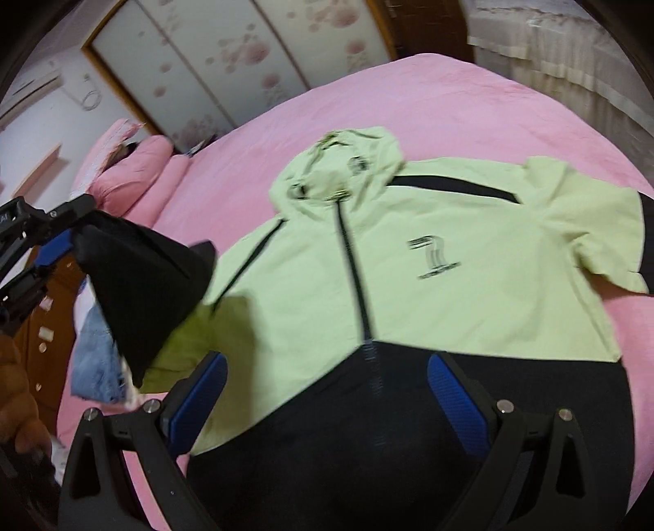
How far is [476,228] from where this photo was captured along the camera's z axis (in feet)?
0.841

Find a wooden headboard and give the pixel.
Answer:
[41, 339]

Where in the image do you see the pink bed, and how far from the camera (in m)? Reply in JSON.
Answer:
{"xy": [450, 106], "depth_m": 0.435}

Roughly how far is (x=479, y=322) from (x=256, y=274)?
1.018 ft

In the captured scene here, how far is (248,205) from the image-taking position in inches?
21.18

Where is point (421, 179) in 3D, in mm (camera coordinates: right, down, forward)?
(138, -150, 331)

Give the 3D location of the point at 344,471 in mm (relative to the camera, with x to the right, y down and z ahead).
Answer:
(16, 179, 186)

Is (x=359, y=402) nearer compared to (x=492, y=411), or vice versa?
(x=492, y=411)

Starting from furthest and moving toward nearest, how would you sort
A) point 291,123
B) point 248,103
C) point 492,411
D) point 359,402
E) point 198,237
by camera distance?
point 248,103 → point 291,123 → point 198,237 → point 359,402 → point 492,411

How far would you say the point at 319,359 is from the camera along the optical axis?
26.3 centimetres

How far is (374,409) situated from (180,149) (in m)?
2.653

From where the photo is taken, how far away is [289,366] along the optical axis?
27.3 centimetres

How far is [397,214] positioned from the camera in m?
0.325

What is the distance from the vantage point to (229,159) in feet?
2.850

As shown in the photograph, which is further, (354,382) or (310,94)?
(310,94)

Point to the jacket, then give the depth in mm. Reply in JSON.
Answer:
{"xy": [368, 449], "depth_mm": 189}

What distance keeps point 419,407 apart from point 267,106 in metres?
2.200

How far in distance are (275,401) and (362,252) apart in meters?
0.211

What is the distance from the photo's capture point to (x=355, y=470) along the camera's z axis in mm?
182

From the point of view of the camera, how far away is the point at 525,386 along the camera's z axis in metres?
0.154
